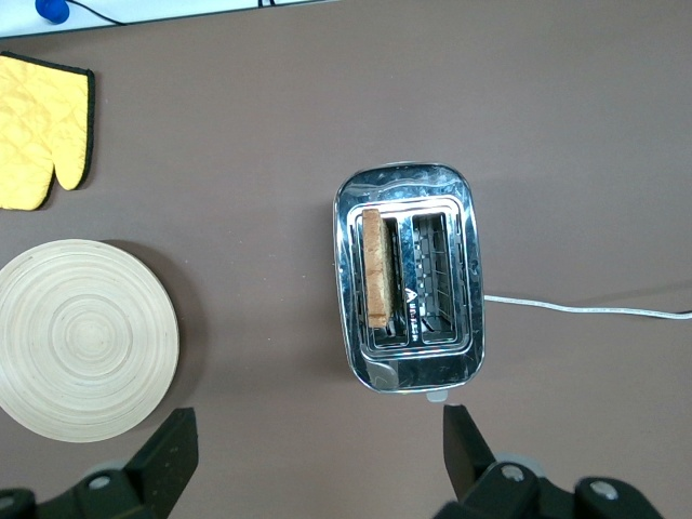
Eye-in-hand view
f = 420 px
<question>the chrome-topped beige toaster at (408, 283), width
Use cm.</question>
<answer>Approx. 15.6 centimetres.</answer>
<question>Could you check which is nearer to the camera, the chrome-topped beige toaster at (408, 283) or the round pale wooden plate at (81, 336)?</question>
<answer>The chrome-topped beige toaster.</answer>
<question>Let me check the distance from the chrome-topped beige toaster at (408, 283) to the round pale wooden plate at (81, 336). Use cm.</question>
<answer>Approx. 51.6 centimetres.</answer>
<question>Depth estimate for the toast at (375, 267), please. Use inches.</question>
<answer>Approx. 15.9 inches.</answer>
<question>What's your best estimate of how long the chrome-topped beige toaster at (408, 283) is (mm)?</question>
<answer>Approx. 246 millimetres.</answer>
